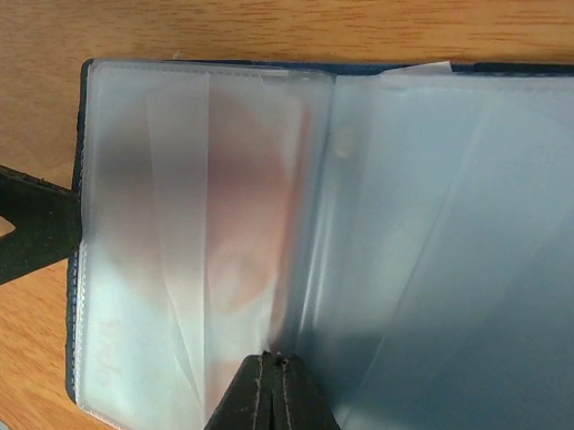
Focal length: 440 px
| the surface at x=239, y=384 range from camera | 3.0 in |
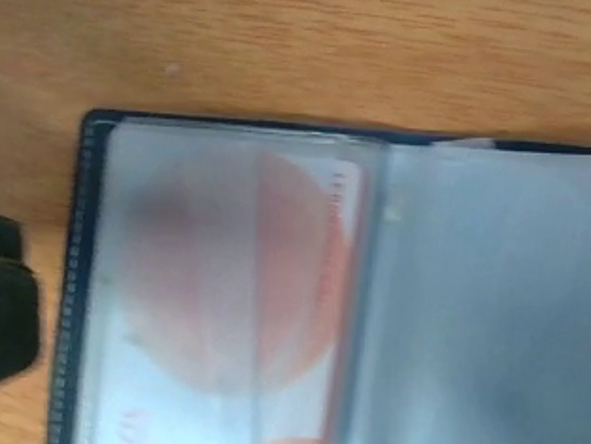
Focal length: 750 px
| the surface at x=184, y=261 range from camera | 6.5 in |
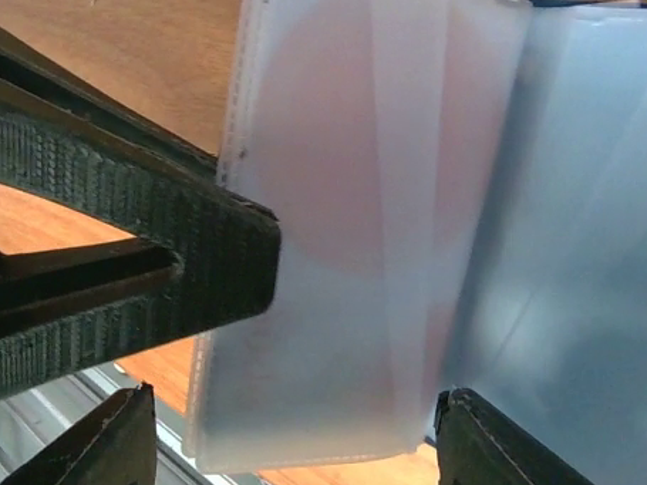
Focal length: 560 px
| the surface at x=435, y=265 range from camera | 4.5 in |
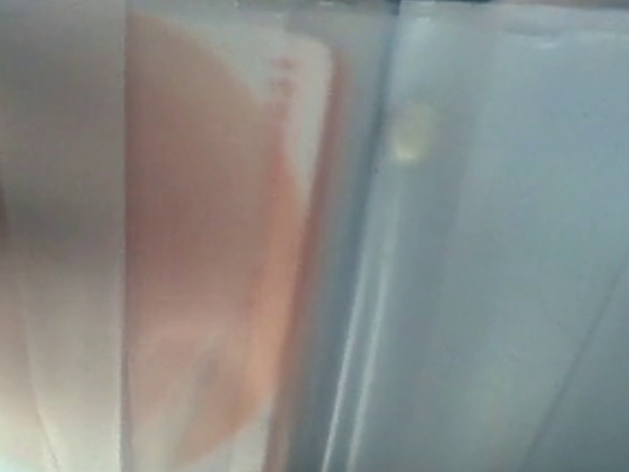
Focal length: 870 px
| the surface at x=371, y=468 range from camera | 3.4 in |
